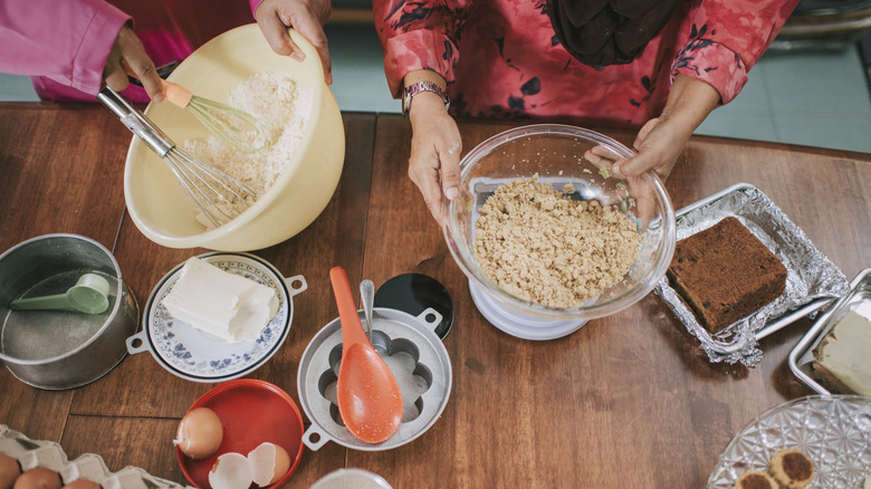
Prompt: Pick the nearer of the aluminum foil tray at (785, 246) and the orange plastic spoon. Format: JSON
Response: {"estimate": "orange plastic spoon"}

Prompt: is the yellow mixing bowl at (289, 187) nearer to camera compared to the glass mixing bowl at (589, 183)
Format: JSON
Response: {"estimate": true}

Prompt: Estimate the distance between the camera and the metal whisk at (184, 165). Measure in centimetres. Format: JSON
Response: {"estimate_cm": 69.4}

Prompt: How far away does point (356, 250) sit from the point where this was shot (centimetres)? Format: JSON
Response: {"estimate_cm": 77.0}

Prompt: Next, the distance between the glass mixing bowl at (589, 183) and the aluminum foil tray at (785, 246). Measure in centimetres. Format: JSON
Response: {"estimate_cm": 26.3}

Prompt: Check whether the distance from the camera to point (487, 260) exceeds 110 cm. Format: JSON
Response: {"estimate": false}

Prompt: Please determine how far apart the metal whisk at (184, 165) and the orange plastic spoon at (363, 374) are. Measure in centimetres. Format: JSON
Response: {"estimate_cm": 31.3}

